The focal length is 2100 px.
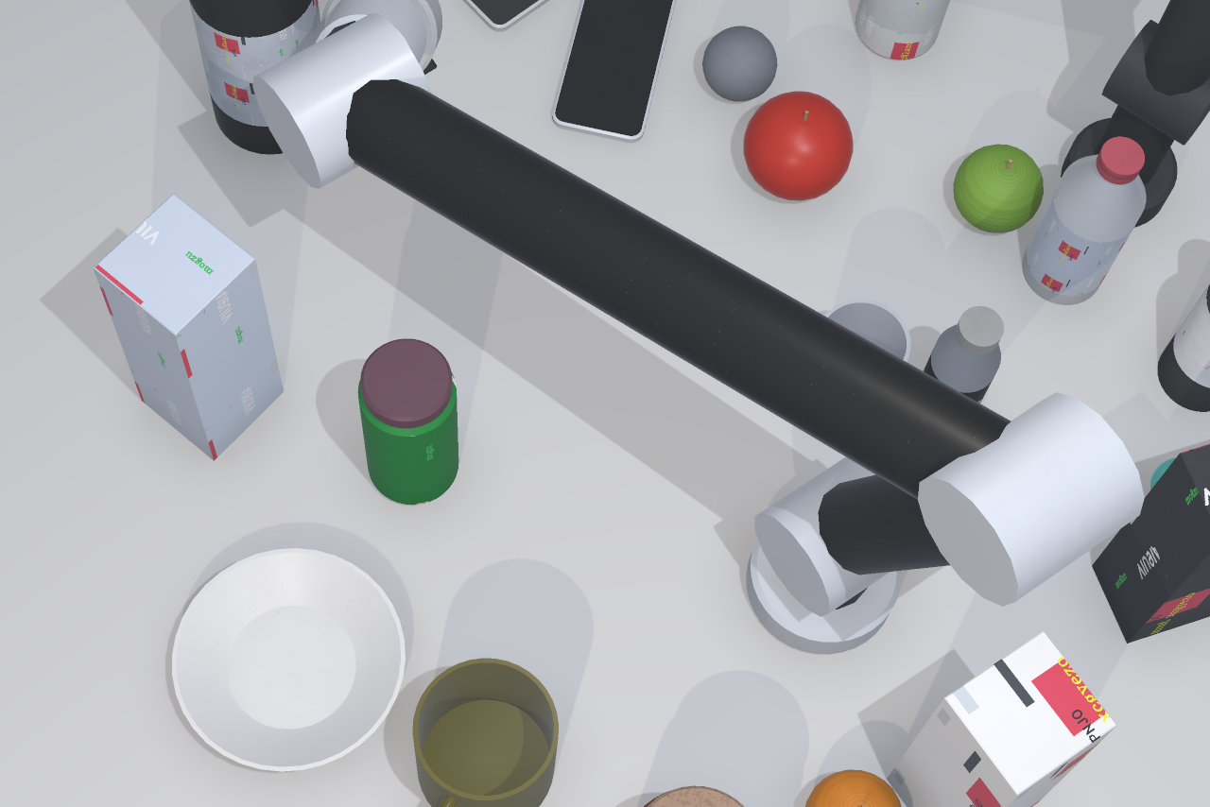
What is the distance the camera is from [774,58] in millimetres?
1585

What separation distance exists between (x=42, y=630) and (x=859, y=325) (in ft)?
1.968

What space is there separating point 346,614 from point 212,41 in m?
0.407

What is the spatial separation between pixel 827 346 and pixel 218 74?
57.2 cm

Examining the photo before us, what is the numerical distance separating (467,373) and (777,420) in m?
0.225

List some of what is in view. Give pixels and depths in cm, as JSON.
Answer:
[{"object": "box", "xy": [192, 325], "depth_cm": 130.0}, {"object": "ball", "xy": [739, 63], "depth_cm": 156.9}]

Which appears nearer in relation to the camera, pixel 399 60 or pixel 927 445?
pixel 927 445

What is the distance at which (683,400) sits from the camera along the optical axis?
4.959ft

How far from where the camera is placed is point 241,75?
1.479 meters

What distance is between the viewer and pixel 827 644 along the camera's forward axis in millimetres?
1416

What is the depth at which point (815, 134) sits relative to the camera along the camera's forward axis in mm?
1522

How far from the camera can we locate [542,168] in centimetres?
122.9

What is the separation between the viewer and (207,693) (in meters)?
1.393

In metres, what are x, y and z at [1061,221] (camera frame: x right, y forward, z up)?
(0.320, 1.475, 0.128)

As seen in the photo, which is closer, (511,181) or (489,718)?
(511,181)

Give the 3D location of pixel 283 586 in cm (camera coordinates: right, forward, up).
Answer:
(-21.9, 142.8, -12.4)

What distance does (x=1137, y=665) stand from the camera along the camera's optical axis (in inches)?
56.98

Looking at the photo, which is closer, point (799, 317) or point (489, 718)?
point (799, 317)
